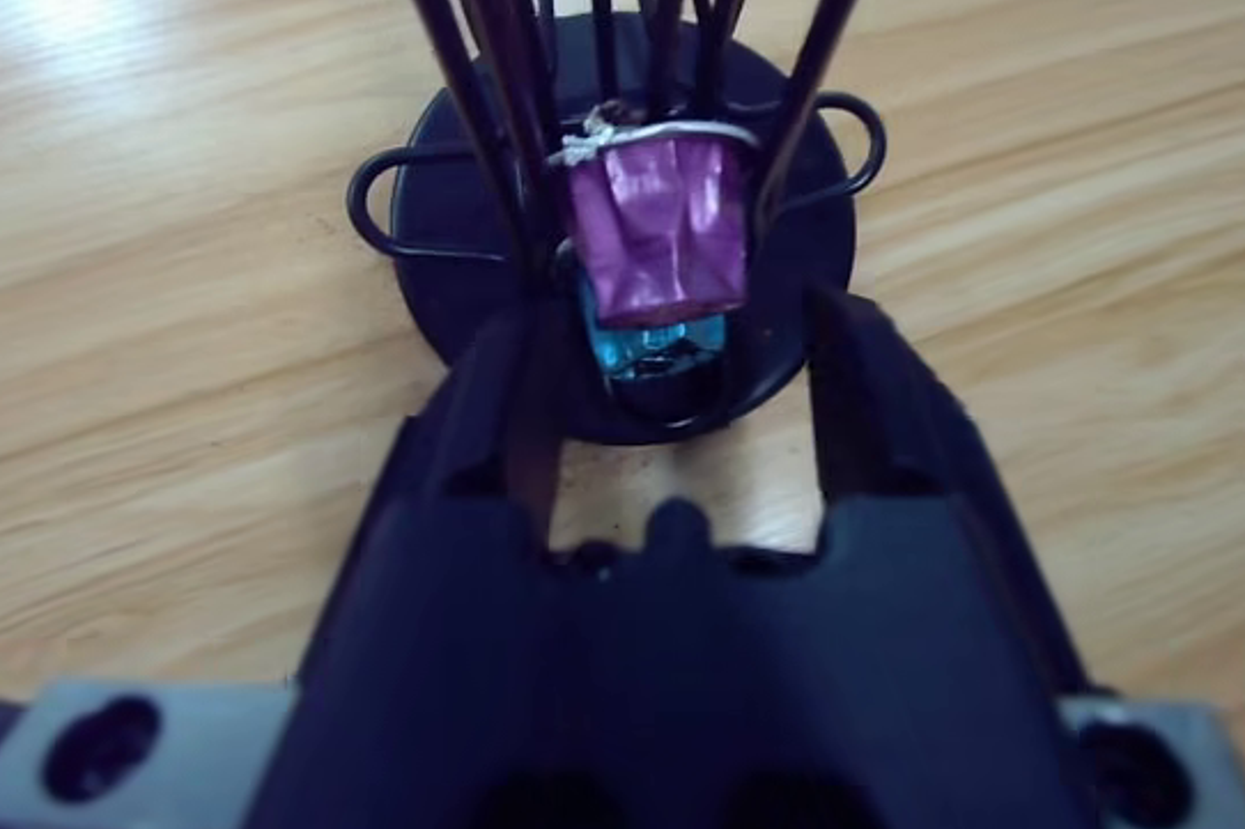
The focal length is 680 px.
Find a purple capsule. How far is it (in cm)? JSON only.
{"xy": [655, 230], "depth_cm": 9.7}
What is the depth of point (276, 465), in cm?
15.1
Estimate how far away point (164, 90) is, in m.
0.170
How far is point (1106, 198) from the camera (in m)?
0.183
